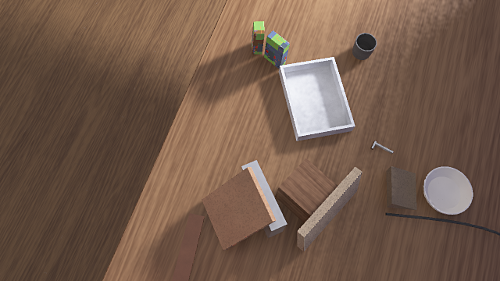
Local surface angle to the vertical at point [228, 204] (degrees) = 46 deg
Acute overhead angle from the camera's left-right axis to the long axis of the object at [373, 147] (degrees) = 30 deg
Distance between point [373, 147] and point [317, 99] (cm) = 15 cm
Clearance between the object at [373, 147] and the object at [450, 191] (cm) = 8 cm
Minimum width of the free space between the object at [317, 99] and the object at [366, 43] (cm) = 5 cm
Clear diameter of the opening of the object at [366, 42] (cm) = 4 cm
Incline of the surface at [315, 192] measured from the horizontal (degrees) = 0 deg
